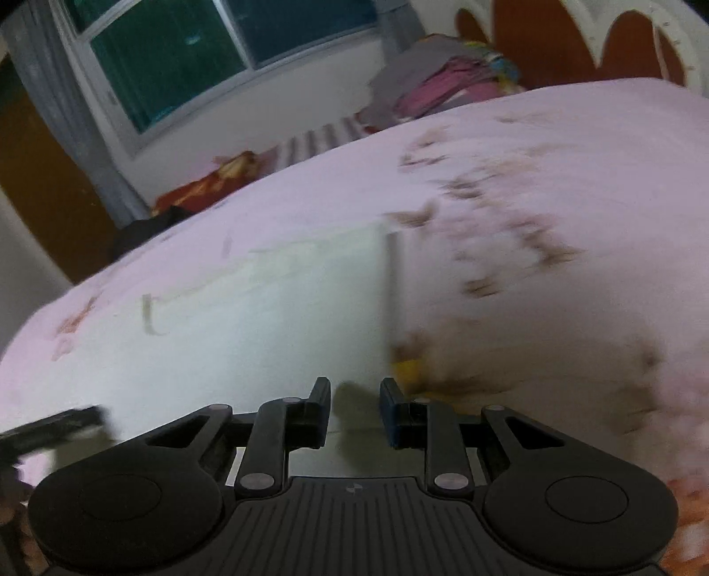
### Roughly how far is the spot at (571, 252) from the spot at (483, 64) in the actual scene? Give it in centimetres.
126.3

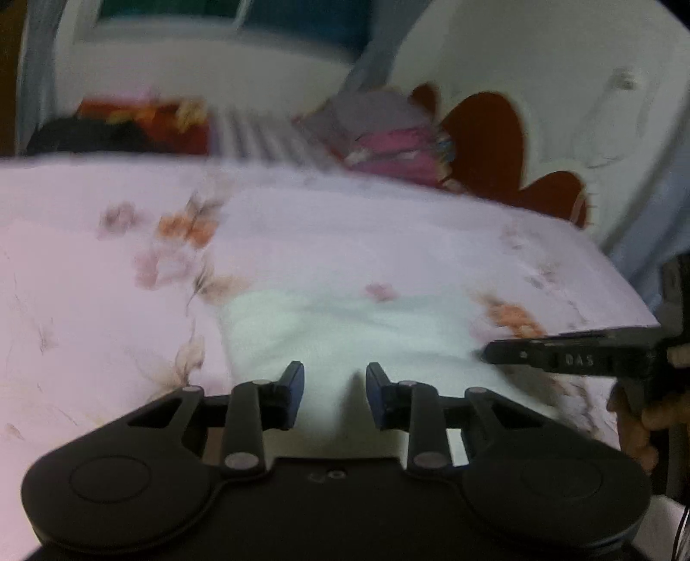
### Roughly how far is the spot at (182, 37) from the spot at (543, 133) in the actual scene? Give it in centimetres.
185.6

